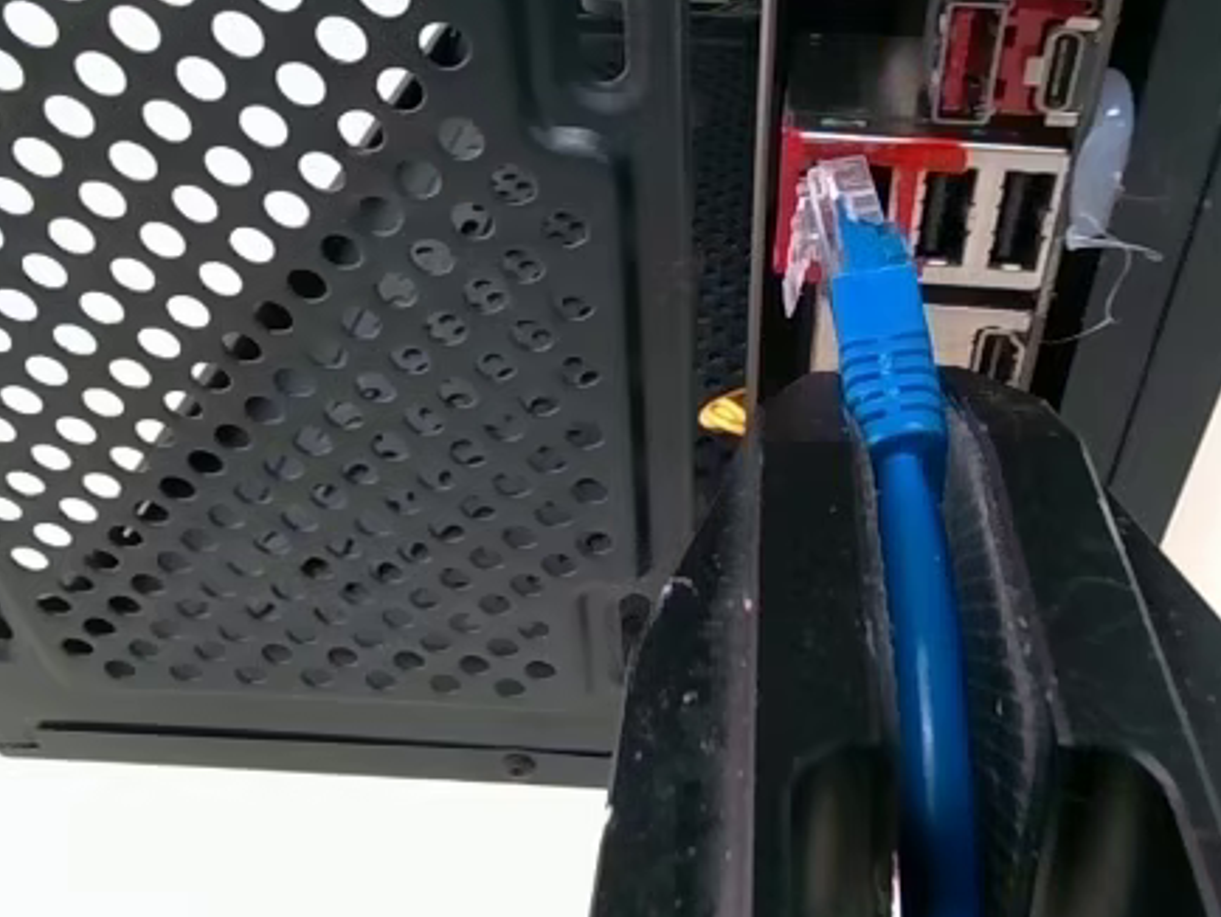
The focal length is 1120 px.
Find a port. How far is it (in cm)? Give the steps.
Pixel: (1028, 192)
Edge pixels: (1013, 269), (1031, 172)
Span in pixels = sqrt((1031 - 1013)**2 + (269 - 172)**2) = 99 px
Actual span ~ 1.2 cm
Distance = focal length * actual span / span in pixels = 1120 * 1.2 / 99 = 13.6 cm
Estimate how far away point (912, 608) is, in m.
0.071
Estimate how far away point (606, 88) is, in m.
0.123
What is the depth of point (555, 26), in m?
0.119
